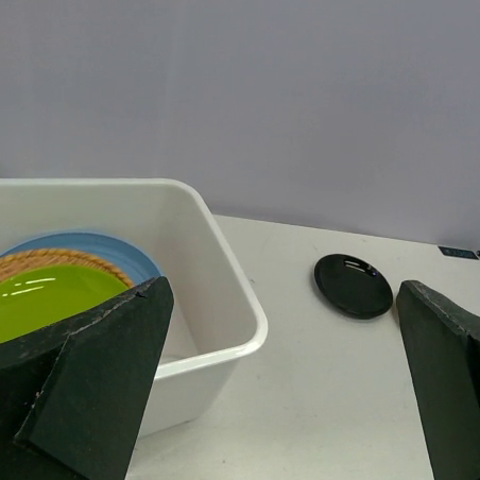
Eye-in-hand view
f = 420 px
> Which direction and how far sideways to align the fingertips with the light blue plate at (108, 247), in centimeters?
left by 22.4
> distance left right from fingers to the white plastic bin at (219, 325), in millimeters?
left by 84
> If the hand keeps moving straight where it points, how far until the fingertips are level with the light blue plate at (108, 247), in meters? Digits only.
0.228
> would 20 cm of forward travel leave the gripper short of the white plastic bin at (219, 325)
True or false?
False.
